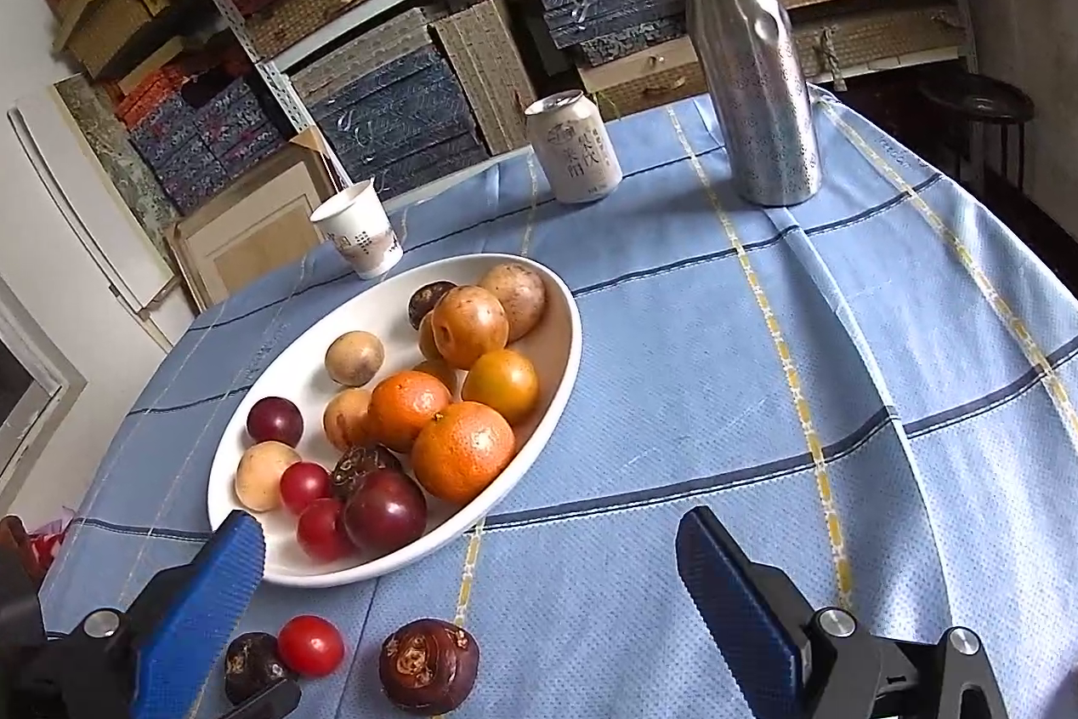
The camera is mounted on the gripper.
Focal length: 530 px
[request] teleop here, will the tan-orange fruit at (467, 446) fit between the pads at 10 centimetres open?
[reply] Yes.
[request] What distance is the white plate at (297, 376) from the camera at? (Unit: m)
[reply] 0.387 metres.
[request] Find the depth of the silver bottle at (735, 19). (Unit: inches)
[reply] 9.4 inches.
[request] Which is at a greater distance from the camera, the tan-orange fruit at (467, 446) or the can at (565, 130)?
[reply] The can.
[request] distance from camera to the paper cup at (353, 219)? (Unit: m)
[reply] 0.478 metres.
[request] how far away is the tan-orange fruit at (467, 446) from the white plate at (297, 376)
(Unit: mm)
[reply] 216 millimetres.
